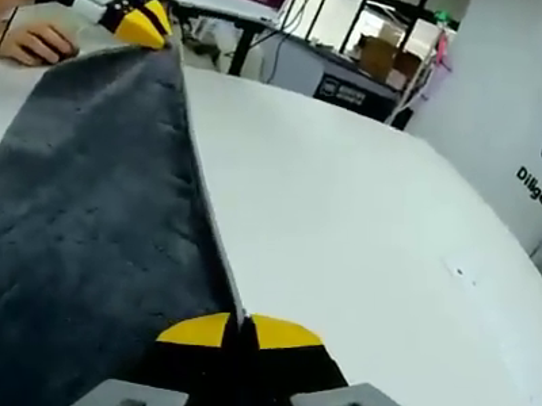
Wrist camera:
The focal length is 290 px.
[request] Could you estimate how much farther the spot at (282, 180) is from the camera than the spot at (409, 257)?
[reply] 42 millimetres
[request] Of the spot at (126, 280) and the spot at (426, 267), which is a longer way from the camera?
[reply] the spot at (426, 267)
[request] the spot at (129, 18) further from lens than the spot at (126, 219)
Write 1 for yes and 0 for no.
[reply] 1
